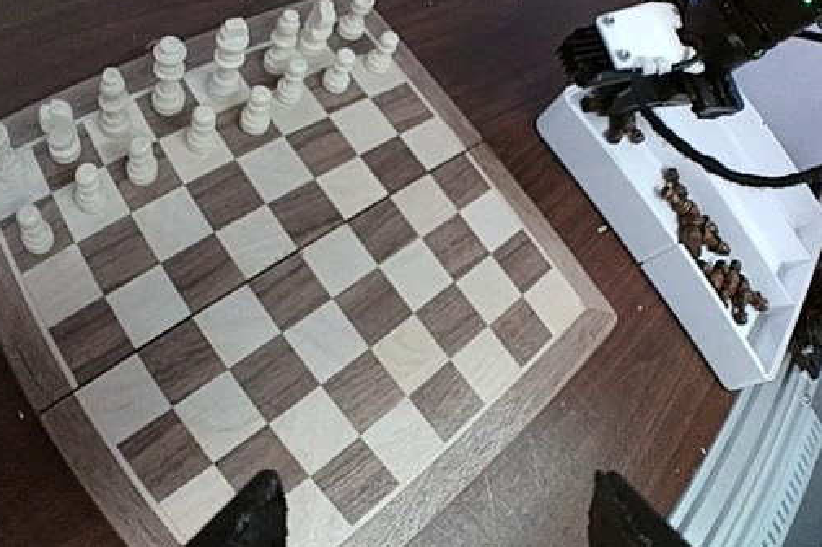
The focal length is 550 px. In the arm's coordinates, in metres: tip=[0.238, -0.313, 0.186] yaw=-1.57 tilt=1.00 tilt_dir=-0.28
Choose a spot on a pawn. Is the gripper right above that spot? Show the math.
Pawn: at (34, 230)
Where the gripper would land: (300, 495)
Offset right in the image ≈ -0.135 m
Offset up in the image ≈ 0.089 m
Image right, in the arm's axes = (cos(yaw), sin(yaw)) = (cos(-1.57), sin(-1.57)) = (0.001, -1.000)
Image up, in the arm's axes = (-sin(yaw), cos(yaw)) = (1.000, 0.001)
Move = offset right × image right + offset up × image up = -0.135 × (0.001, -1.000) + 0.089 × (1.000, 0.001) = (0.089, 0.135) m
Goal = tip + move = (0.238, -0.313) + (0.089, 0.135) = (0.327, -0.178) m
Length of the move = √(0.089² + 0.135²) = 0.162 m
Lined up (within 0.02 m)? 0.162 ≥ 0.02, so no
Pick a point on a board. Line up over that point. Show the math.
Board: at (334, 303)
Where the gripper would land: (300, 495)
Offset right in the image ≈ 0.008 m
Offset up in the image ≈ 0.091 m
Image right, in the arm's axes = (cos(yaw), sin(yaw)) = (cos(-1.57), sin(-1.57)) = (0.001, -1.000)
Image up, in the arm's axes = (-sin(yaw), cos(yaw)) = (1.000, 0.001)
Move = offset right × image right + offset up × image up = 0.008 × (0.001, -1.000) + 0.091 × (1.000, 0.001) = (0.091, -0.008) m
Goal = tip + move = (0.238, -0.313) + (0.091, -0.008) = (0.329, -0.321) m
Length of the move = √(0.091² + (-0.008)²) = 0.091 m
Already lined up (within 0.02 m)? 0.091 ≥ 0.02, so no
